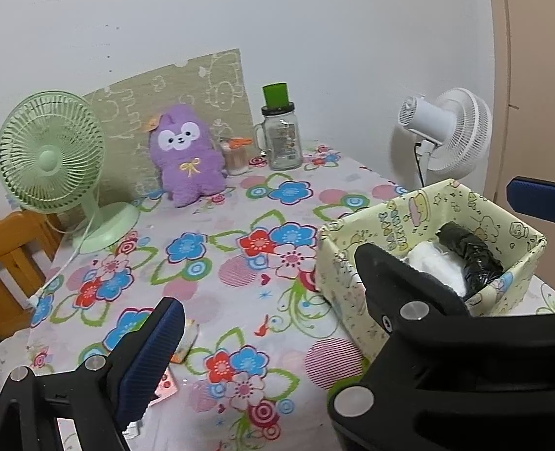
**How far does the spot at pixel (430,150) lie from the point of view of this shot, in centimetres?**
78.2 centimetres

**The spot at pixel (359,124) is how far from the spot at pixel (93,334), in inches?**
33.1 inches

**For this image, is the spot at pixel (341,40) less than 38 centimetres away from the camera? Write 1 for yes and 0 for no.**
0

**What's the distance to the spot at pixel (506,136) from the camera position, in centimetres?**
96.9 centimetres

